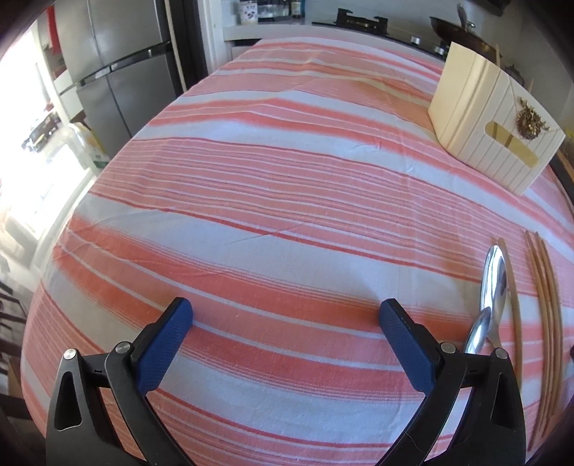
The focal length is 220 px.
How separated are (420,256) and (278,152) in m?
0.128

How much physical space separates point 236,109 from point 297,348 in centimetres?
22.4

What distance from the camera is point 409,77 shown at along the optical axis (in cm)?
30.4

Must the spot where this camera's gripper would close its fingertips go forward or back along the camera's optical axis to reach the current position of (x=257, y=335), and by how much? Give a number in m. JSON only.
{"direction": "back", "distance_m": 0.029}

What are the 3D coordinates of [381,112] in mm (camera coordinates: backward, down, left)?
(-208, -144, -111)

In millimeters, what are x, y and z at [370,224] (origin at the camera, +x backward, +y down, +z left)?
(-133, -8, -54)

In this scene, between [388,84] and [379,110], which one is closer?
[379,110]

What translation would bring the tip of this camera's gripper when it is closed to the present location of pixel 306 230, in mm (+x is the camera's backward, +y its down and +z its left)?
(0, -39, -13)

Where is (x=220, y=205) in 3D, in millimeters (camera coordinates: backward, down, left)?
(-140, -21, 42)

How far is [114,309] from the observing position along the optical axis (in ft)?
0.335

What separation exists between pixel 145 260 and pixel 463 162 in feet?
1.008

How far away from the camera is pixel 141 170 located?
16.2 centimetres

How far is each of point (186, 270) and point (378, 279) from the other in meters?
0.110

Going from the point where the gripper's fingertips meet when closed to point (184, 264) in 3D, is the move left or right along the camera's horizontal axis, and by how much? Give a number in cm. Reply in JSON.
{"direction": "left", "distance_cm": 5.8}

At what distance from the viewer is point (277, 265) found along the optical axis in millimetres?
120

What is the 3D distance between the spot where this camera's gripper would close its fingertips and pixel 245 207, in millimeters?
60

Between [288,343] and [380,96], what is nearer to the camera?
[288,343]

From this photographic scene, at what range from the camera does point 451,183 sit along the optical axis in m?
0.156

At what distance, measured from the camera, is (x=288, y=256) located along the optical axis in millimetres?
123

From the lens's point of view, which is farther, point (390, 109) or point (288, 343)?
point (390, 109)

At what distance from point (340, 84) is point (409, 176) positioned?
0.181 m

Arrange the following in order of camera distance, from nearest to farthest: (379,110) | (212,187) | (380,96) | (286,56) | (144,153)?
(212,187)
(144,153)
(379,110)
(380,96)
(286,56)

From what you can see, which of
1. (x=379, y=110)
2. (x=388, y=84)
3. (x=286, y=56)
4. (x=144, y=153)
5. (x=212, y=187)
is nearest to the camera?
(x=212, y=187)

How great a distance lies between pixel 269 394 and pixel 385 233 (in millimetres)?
114

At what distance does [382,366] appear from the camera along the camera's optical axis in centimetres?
9.2

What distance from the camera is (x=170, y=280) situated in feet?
0.374

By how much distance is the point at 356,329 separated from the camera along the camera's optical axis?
4.03 inches
